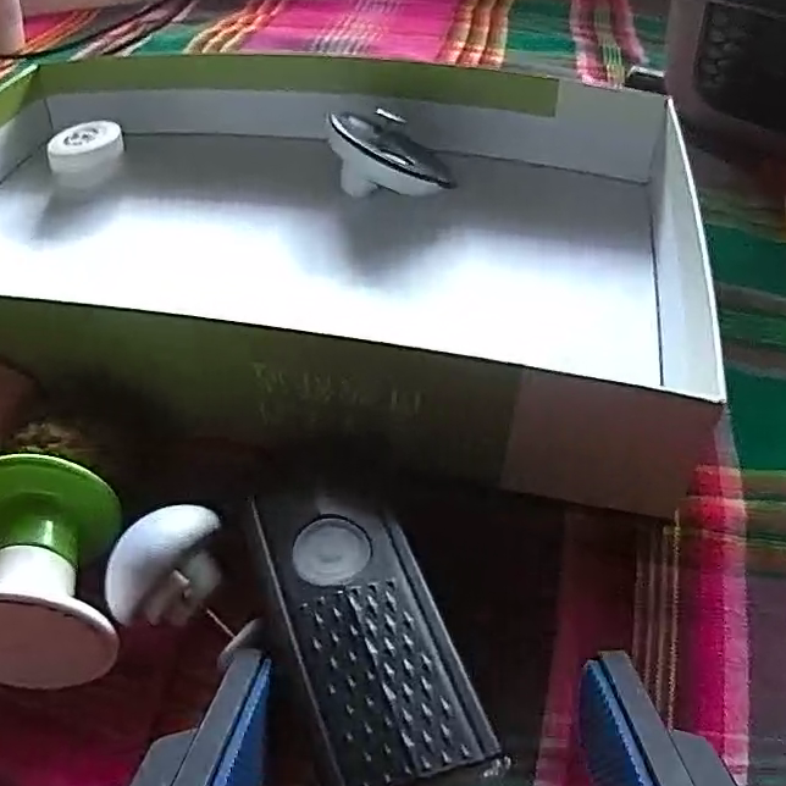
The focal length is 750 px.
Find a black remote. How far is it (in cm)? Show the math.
Location: (375, 651)
Opposite edges: (289, 674), (437, 607)
Size in the image = √((437 - 289)² + (674 - 607)²) = 162 px
Physical size ≈ 2.5 cm
Depth = focal length × physical size / size in the image = 750 × 2.5 / 162 = 11.6 cm
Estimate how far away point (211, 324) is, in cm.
13.1
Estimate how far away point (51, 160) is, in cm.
21.4
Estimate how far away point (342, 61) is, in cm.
22.2
